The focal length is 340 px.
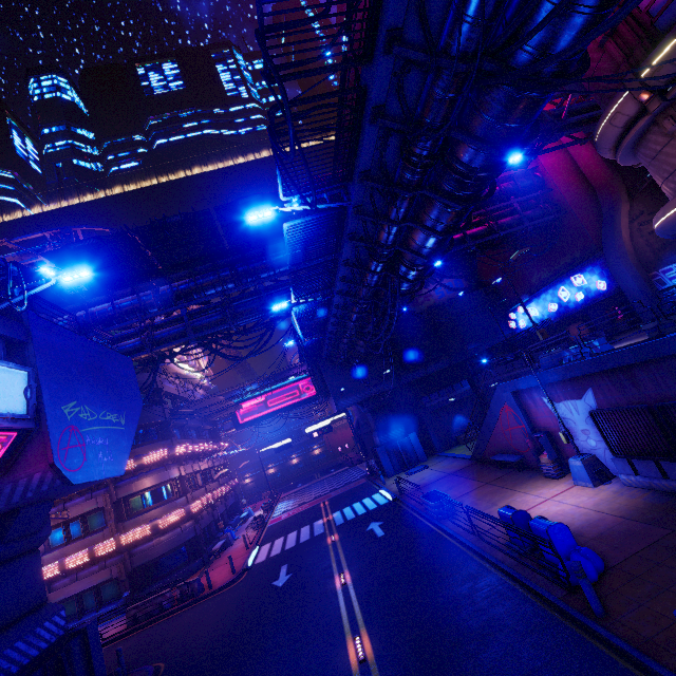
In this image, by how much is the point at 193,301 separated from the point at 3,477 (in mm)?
12855

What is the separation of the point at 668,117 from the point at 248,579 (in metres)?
29.1

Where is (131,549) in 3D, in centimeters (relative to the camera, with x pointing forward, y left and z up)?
(2378, 1453, -1490)

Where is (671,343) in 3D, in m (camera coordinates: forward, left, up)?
(9.66, -9.53, -0.17)

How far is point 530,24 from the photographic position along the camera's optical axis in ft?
19.2

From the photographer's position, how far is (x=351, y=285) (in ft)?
57.7

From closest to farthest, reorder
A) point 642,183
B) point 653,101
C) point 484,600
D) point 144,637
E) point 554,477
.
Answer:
point 484,600 < point 653,101 < point 554,477 < point 144,637 < point 642,183

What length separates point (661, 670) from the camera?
5.84m

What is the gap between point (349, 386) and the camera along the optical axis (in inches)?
1264

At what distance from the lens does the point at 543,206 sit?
1021 inches

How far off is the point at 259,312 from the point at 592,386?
17693 millimetres

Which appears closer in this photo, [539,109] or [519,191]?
[539,109]

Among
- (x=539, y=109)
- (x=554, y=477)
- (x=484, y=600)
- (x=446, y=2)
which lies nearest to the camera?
(x=446, y=2)

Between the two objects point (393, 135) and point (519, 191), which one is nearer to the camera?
point (393, 135)

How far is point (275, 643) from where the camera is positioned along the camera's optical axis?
11906mm

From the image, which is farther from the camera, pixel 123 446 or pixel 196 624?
pixel 196 624

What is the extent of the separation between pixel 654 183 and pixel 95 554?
4643 centimetres

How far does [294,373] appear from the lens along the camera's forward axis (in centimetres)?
5128

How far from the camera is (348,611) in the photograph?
1207cm

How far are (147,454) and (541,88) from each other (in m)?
29.7

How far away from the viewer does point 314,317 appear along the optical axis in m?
20.8

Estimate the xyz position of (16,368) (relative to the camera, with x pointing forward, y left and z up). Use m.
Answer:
(10.02, 9.54, -0.89)

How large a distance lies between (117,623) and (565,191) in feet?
140
